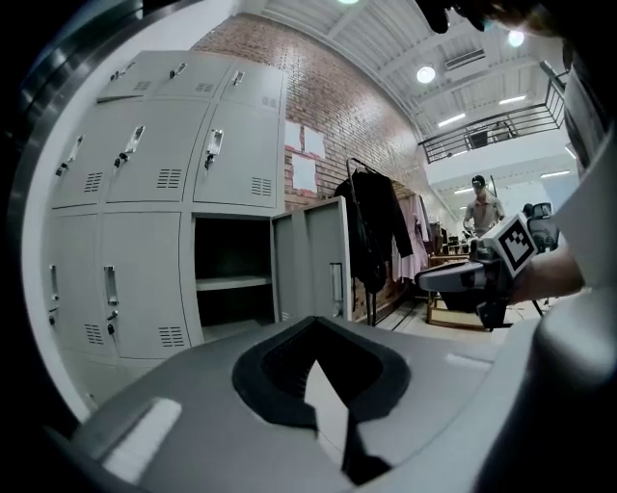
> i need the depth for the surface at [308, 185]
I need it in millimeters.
~1057mm.
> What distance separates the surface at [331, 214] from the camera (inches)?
~13.7in.
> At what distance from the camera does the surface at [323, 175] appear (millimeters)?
~1144mm.
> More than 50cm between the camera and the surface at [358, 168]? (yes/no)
Yes.
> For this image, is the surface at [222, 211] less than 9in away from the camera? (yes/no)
No.
